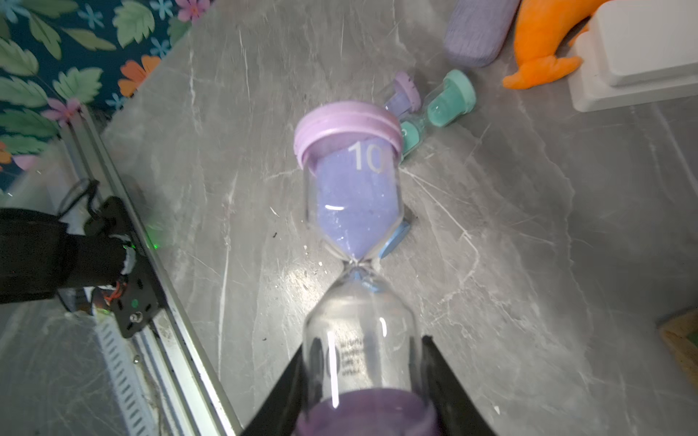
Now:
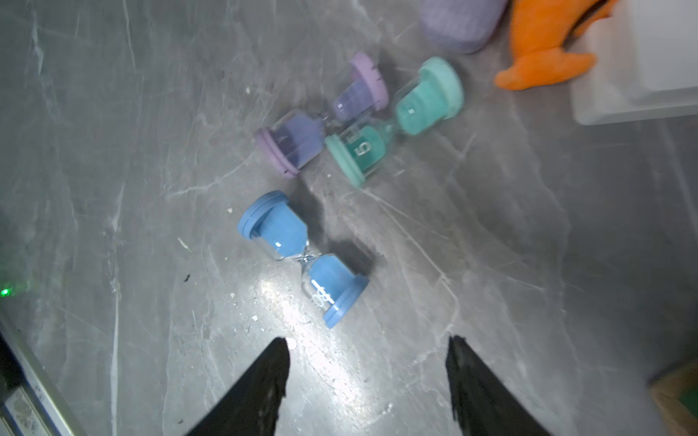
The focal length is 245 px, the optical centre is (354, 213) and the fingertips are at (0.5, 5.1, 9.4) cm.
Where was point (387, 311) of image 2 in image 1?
[420, 260]
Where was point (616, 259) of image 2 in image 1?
[619, 218]
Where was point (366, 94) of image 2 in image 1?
[404, 99]
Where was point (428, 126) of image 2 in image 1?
[450, 119]
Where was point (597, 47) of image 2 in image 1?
[581, 52]
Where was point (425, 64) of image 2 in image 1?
[447, 75]
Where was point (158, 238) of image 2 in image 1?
[257, 207]
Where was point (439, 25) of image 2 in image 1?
[457, 48]
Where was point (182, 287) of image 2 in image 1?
[271, 241]
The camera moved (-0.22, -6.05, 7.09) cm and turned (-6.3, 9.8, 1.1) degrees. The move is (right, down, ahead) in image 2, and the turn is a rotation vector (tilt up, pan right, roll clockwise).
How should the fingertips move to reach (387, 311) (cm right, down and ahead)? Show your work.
In image 1: (420, 260)
Lens distortion: small
With the camera's turn undone = (420, 260) rotated by (6.3, -9.8, -1.1) degrees = (377, 231)
Parallax in y = 231 - 311 = -80 px
Pixels from centre = 231 - 213 = 18 px
Depth = (focal length * move down - pixels from centre * move ahead) / parallax = (245 * (-6.05) - 18 * 7.09) / (-80) = (-1482.25 - 127.62) / (-80) = -1609.87 / (-80) = 20.1 cm
Right of the camera ≈ 2.7 cm
Down from the camera ≈ 7.5 cm
From the fingertips = (right, down, depth) - fingertips = (2.7, 7.5, 20.1) - (0.5, 5.1, 9.4) = (2.2, 2.4, 10.7) cm
Between the fingers? no
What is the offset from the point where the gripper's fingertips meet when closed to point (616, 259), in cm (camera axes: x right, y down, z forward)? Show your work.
In image 1: (619, 218)
Lens distortion: small
With the camera's turn undone = (619, 218) rotated by (6.3, -9.8, -1.1) degrees = (542, 188)
Parallax in x = 542 - 616 = -74 px
Pixels from centre = 542 - 354 = 188 px
Depth = (focal length * move right - pixels from centre * move ahead) / parallax = (245 * (-0.22) - 188 * 7.09) / (-74) = (-53.9 - 1332.92) / (-74) = -1386.82 / (-74) = 18.7 cm
Right of the camera ≈ 20.0 cm
Down from the camera ≈ 3.3 cm
From the fingertips = (right, down, depth) - fingertips = (20.0, 3.3, 18.7) - (0.5, 5.1, 9.4) = (19.5, -1.8, 9.3) cm
Between the fingers? no
